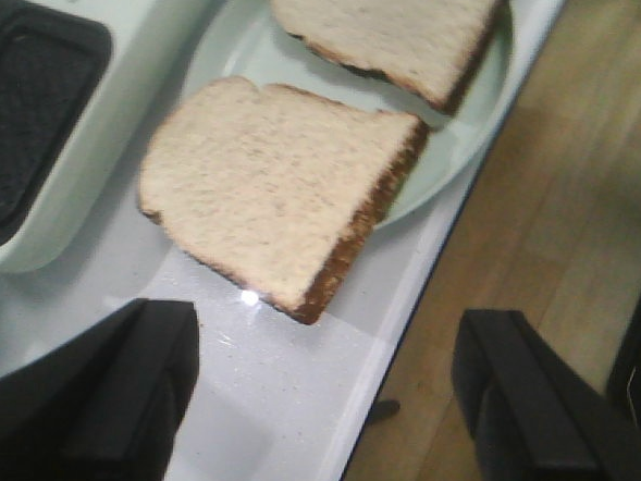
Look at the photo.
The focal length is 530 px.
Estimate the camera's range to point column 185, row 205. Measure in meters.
That's 0.278 m.

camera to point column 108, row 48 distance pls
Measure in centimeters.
29.4 cm or so.

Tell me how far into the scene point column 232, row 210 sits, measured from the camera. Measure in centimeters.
Around 26.8 cm.

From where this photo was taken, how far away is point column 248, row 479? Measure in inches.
Maybe 10.3 in.

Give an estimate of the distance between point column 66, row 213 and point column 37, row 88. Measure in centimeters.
Close to 8.2 cm.

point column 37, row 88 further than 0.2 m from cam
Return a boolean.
True

